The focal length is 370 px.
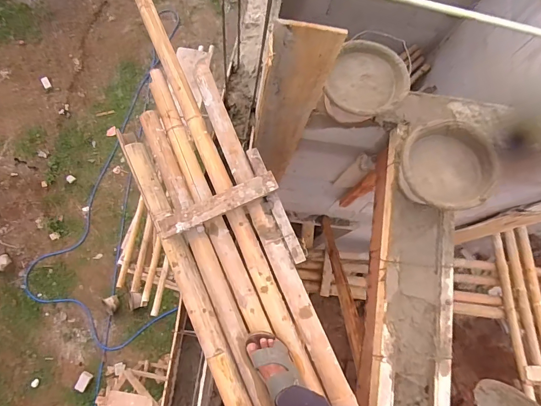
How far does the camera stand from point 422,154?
112.5 centimetres

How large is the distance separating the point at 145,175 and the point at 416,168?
2.603ft

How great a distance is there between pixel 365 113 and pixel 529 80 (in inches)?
59.69

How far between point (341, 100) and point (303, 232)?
1838 mm

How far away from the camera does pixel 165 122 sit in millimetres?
1187

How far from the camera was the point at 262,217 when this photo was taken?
1.10 meters

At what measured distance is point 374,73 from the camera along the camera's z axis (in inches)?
46.67

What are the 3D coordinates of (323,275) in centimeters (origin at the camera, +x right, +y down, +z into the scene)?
(36.0, 51.2, 269.4)

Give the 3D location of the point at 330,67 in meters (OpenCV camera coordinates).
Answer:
(0.146, -0.344, 0.969)

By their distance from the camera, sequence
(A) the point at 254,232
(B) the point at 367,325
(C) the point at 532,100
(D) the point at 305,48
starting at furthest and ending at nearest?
(C) the point at 532,100
(B) the point at 367,325
(A) the point at 254,232
(D) the point at 305,48

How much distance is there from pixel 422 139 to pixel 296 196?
947 mm

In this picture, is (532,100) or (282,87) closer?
(282,87)

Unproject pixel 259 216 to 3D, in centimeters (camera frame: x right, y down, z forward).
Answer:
(-3.6, 3.9, 110.6)

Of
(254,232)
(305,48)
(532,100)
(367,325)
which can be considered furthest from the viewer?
(532,100)

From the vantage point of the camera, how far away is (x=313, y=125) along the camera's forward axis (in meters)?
1.40

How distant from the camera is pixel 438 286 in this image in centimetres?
117.5

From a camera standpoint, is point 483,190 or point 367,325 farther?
point 367,325

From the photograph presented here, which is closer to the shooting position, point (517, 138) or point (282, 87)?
point (282, 87)

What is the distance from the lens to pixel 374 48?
1.19m

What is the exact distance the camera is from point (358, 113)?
1.12 metres

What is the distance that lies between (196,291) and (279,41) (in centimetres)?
70.3

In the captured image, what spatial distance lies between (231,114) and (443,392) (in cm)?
104.8

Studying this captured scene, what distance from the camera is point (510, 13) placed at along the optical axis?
2.28 meters
